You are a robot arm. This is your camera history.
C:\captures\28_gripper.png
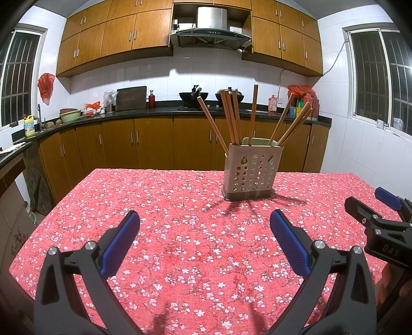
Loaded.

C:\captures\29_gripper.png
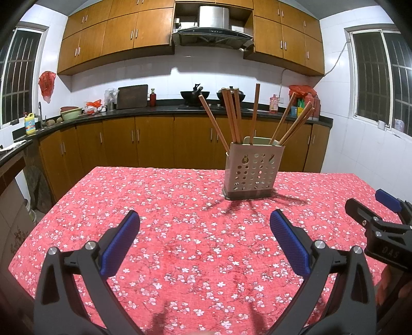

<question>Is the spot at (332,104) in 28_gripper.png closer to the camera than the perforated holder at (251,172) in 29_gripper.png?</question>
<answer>no</answer>
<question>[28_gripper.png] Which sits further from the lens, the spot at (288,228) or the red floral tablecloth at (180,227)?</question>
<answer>red floral tablecloth at (180,227)</answer>
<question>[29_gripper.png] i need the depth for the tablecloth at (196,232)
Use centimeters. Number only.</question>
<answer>28.1</answer>
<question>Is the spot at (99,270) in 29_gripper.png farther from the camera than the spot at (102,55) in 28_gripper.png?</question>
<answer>no</answer>
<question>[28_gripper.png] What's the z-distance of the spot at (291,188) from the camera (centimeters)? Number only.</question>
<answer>44.5</answer>
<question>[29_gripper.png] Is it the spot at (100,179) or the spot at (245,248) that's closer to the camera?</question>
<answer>spot at (245,248)</answer>
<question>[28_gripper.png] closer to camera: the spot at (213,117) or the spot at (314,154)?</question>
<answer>spot at (213,117)</answer>
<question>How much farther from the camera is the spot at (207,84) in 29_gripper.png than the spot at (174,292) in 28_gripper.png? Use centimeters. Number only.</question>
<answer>162.0</answer>
